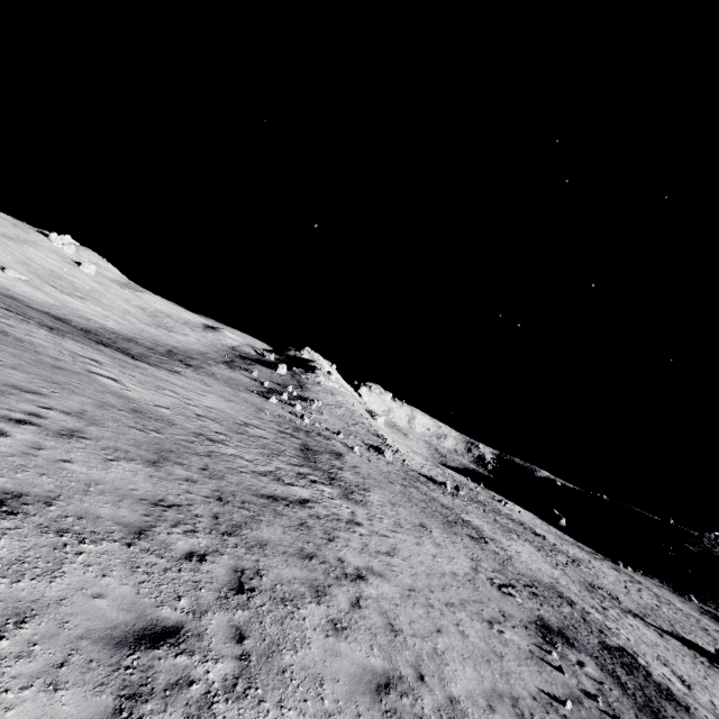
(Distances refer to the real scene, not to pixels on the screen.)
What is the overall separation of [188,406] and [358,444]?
128 ft

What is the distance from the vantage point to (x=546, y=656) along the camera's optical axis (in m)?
12.2

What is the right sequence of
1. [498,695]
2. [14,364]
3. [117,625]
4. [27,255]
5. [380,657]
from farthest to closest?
1. [27,255]
2. [14,364]
3. [498,695]
4. [380,657]
5. [117,625]

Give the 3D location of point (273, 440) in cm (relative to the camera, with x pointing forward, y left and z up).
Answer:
(2531, 605, -573)

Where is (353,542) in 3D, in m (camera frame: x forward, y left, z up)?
(13.38, 0.23, -6.80)

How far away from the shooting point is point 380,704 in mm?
5883

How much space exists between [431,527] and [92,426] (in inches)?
819

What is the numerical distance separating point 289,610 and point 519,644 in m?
9.66

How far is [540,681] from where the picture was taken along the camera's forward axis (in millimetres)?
10227

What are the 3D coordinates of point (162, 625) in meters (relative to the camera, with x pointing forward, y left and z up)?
(4.97, 2.73, -3.68)

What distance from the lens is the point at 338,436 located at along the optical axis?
54156mm

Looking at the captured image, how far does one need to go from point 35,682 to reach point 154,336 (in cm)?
7530

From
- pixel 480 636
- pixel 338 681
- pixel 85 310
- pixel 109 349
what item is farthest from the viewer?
pixel 85 310

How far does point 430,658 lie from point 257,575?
443cm

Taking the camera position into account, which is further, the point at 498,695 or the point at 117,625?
the point at 498,695

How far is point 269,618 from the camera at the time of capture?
6465 mm

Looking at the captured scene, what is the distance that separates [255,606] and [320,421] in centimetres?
5512

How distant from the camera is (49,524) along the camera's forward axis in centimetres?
557

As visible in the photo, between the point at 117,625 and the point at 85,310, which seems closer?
the point at 117,625

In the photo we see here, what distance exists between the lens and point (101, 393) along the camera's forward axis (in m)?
14.1

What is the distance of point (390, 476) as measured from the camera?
40000 mm

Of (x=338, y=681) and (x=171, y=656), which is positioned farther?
(x=338, y=681)

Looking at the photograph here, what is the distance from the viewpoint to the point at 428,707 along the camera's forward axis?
651 cm
